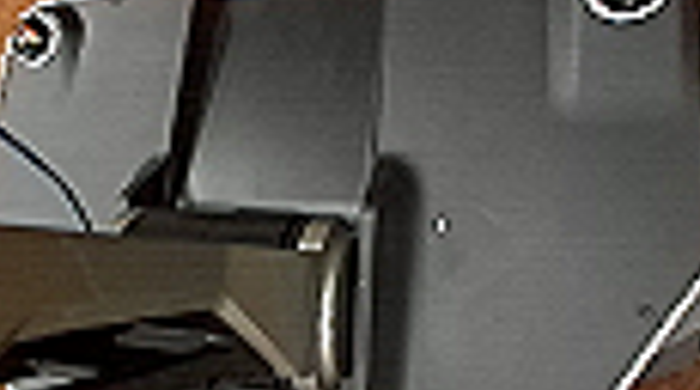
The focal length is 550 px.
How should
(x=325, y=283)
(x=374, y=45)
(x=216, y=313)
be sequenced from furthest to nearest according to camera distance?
(x=374, y=45) → (x=325, y=283) → (x=216, y=313)

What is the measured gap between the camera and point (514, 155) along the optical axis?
0.415m

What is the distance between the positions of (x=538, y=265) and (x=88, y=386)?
11.83 inches

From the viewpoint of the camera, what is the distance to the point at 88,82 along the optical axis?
1.743 ft

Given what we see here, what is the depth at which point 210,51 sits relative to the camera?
53.6 cm

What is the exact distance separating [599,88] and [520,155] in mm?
74

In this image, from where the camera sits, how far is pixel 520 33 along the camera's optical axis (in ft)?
1.429

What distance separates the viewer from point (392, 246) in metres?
0.410

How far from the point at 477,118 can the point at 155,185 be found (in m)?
0.280

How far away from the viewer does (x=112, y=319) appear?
7.36 inches

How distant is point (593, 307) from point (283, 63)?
0.332 metres

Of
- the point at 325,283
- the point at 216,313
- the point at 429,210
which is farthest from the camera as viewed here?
the point at 429,210

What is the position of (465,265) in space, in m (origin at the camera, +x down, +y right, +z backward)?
(0.051, 0.082, -0.400)

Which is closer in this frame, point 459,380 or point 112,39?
point 459,380

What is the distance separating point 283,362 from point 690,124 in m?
0.320

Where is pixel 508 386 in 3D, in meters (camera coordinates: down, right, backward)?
(0.130, 0.107, -0.377)

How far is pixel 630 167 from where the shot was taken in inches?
15.68

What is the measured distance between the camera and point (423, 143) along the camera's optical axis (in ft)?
1.405

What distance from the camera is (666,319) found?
0.370 meters

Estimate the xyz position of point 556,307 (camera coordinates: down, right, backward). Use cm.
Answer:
(7.8, 14.1, -38.5)

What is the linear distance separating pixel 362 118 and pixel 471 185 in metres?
0.115

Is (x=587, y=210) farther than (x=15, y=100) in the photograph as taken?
No

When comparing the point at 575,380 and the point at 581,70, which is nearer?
the point at 575,380
